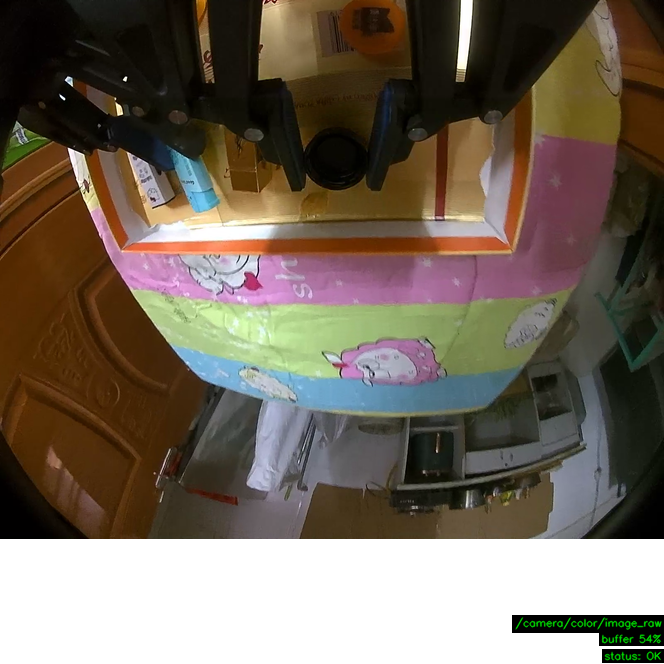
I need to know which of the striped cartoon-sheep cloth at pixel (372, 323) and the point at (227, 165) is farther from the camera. striped cartoon-sheep cloth at pixel (372, 323)
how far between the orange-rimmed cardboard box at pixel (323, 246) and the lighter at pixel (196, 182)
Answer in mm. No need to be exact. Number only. 83
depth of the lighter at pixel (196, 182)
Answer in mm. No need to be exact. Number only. 129
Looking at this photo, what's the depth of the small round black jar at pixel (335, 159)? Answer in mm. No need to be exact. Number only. 119
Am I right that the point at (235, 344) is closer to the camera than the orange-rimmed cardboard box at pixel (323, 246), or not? No
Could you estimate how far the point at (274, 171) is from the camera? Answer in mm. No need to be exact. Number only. 142
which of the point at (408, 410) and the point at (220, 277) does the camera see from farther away point at (408, 410)
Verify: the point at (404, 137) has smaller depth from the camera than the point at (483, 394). Yes
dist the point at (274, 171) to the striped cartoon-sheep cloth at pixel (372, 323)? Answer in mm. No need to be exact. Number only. 144
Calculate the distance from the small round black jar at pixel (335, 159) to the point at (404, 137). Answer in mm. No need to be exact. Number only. 44
